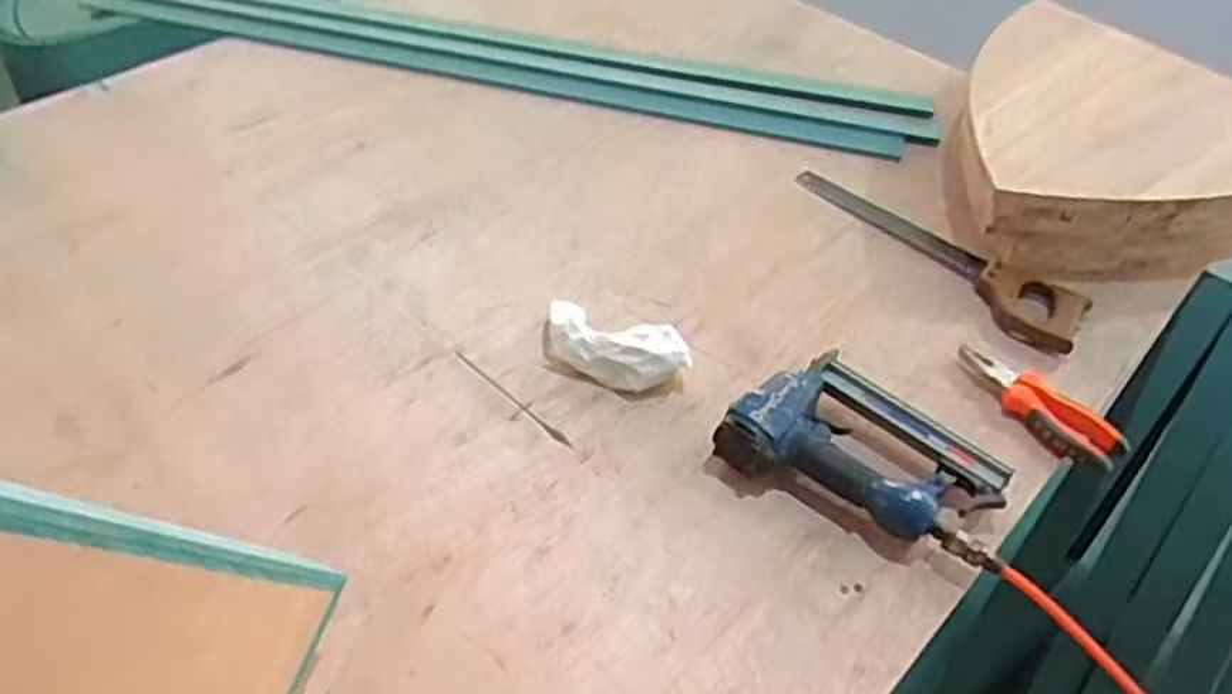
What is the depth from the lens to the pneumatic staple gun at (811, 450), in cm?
83.9
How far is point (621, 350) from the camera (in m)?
0.886
